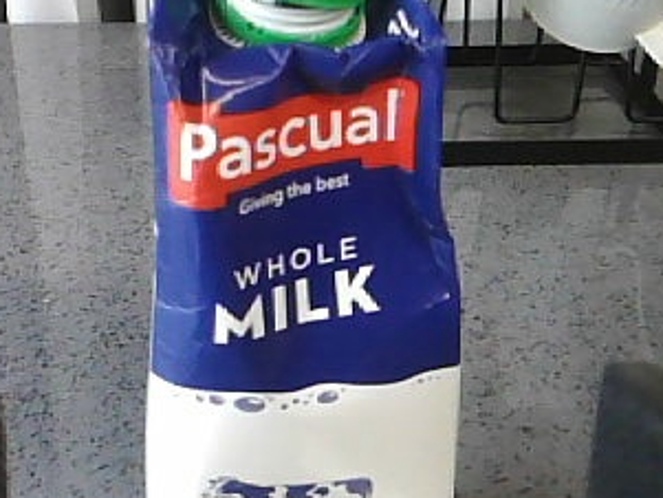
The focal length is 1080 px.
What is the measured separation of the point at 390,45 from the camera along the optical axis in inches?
8.04

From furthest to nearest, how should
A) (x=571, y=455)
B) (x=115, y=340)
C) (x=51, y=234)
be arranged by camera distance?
(x=51, y=234), (x=115, y=340), (x=571, y=455)

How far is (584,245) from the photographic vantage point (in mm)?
483

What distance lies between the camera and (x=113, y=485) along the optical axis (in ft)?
1.171

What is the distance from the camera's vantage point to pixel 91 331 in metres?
0.424

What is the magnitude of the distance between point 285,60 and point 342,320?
0.190 feet

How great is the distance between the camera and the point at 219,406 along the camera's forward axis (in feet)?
0.755

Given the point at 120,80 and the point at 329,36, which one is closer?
the point at 329,36

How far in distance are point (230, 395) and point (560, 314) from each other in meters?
0.239

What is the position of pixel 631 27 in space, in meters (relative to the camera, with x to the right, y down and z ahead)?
(0.144, -0.107, 0.517)

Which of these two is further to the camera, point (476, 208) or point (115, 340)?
point (476, 208)

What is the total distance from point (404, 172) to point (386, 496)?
0.080 meters

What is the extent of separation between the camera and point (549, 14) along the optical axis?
1.733 feet

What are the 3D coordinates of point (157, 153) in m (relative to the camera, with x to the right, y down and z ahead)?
(-0.034, -0.018, 0.207)

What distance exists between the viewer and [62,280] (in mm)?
454

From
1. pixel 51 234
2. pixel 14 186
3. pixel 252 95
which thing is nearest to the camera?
pixel 252 95

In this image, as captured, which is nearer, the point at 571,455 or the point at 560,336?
the point at 571,455

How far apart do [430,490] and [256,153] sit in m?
0.097

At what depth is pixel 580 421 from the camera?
386 mm

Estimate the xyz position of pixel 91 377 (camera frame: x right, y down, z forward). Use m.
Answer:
(-0.088, 0.047, 0.402)

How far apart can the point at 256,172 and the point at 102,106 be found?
408mm

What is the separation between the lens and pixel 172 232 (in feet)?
0.690

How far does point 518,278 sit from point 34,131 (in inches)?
10.71
